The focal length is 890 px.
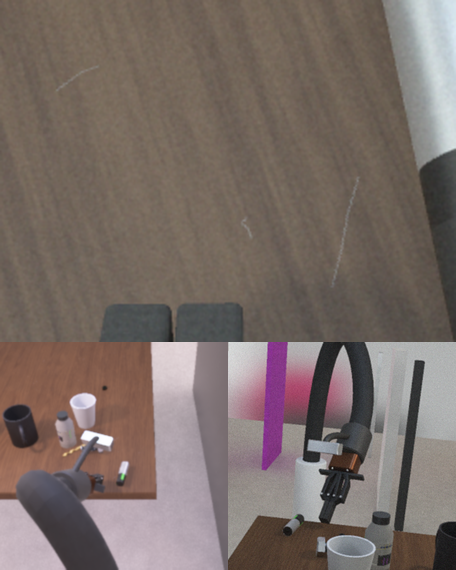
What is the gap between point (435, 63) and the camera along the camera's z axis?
14.1cm

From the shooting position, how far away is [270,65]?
0.538 ft

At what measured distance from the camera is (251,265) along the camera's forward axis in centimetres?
15.3

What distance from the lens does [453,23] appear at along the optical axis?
141 millimetres

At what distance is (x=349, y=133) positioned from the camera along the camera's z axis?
0.521ft

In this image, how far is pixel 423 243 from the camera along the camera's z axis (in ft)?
0.497

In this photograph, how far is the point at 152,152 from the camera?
16.1cm

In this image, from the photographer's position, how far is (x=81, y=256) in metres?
0.156

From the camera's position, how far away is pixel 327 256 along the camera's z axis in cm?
15.2
